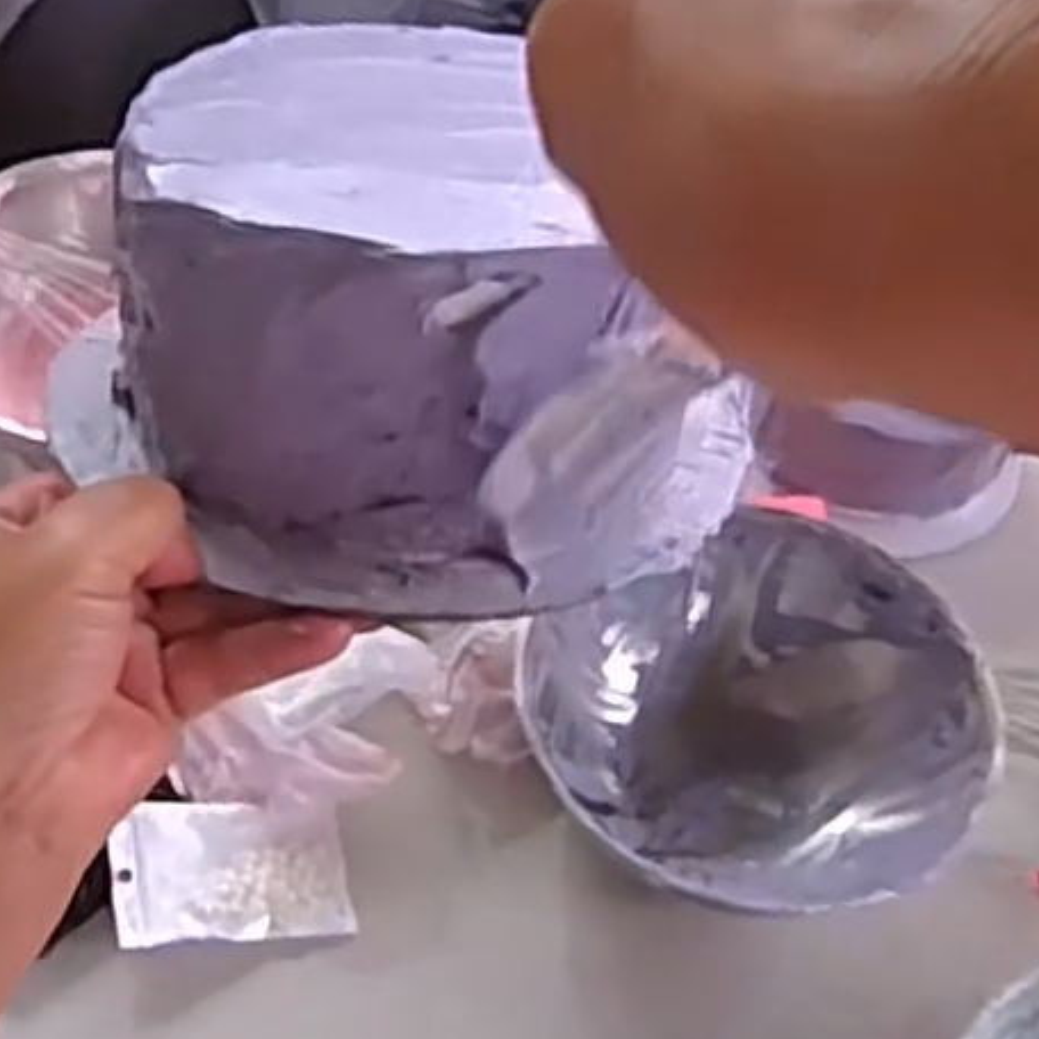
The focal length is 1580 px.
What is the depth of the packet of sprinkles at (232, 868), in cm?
83.4
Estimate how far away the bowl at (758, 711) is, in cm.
85.6
